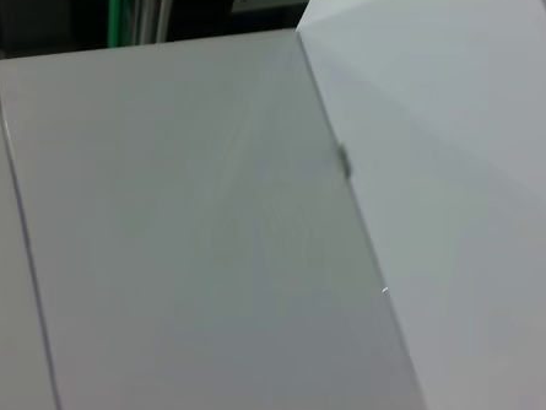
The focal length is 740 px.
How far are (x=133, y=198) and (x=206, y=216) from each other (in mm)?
92

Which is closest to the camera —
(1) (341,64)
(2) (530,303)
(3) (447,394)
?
(2) (530,303)

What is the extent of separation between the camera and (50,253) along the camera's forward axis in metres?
0.848

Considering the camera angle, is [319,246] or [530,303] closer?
[530,303]

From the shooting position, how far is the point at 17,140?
2.964ft

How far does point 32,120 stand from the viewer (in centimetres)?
92.0

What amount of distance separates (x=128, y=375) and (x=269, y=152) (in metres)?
0.341

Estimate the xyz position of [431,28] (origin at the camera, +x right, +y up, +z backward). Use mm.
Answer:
(162, 180, -771)

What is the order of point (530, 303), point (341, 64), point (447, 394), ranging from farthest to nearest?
point (341, 64), point (447, 394), point (530, 303)

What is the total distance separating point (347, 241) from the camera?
93.7 centimetres

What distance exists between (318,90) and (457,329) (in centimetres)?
40.6

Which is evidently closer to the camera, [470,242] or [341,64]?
[470,242]

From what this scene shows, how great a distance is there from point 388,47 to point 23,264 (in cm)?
48.0

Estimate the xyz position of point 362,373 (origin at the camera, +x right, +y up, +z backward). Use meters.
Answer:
(0.104, -0.196, -0.859)

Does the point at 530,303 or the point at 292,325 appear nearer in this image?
the point at 530,303

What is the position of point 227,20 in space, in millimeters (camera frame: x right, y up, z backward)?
(-218, 885, -3585)

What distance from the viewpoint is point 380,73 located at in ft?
2.880

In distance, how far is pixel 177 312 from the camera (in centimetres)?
84.7

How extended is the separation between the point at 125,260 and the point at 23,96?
255 millimetres

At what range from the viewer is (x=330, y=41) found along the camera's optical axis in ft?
3.244

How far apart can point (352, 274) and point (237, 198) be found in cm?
17.2

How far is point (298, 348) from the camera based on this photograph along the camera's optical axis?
33.77 inches

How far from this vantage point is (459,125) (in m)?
0.746
